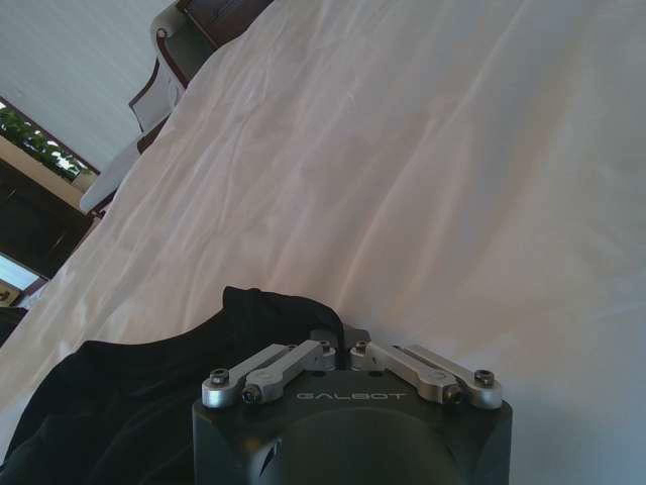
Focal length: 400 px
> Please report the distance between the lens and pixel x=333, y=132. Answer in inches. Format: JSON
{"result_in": 14.9}
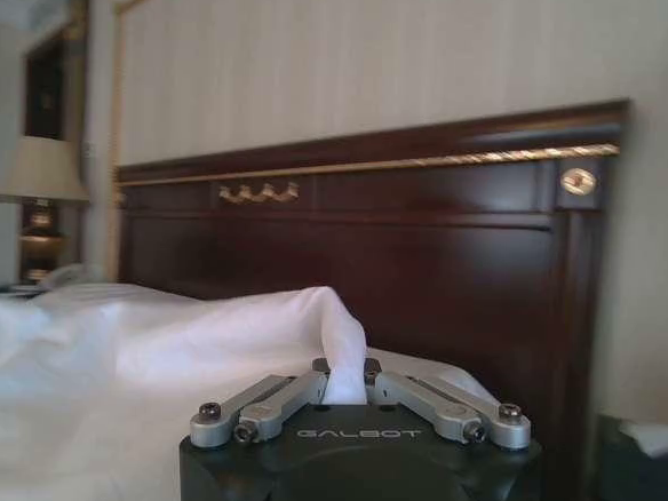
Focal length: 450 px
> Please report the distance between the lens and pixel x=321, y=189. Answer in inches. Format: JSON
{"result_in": 48.9}
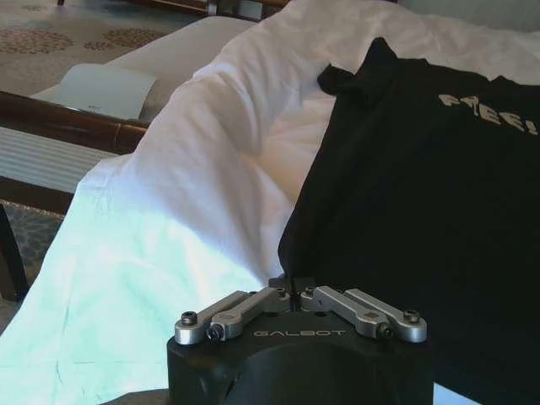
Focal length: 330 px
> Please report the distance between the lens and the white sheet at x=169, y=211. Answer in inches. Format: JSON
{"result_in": 10.7}
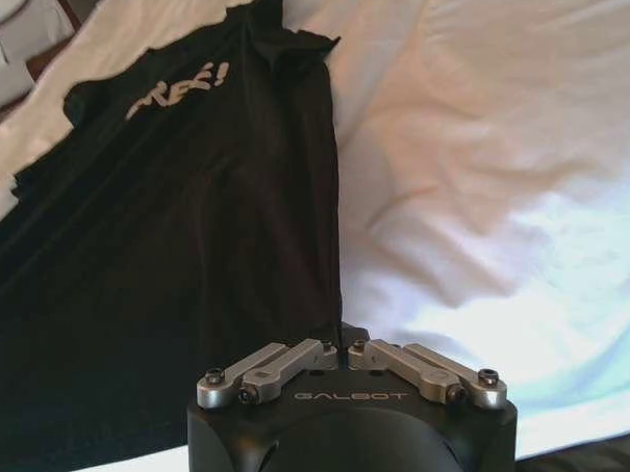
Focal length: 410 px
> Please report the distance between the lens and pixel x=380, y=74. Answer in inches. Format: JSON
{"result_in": 17.3}
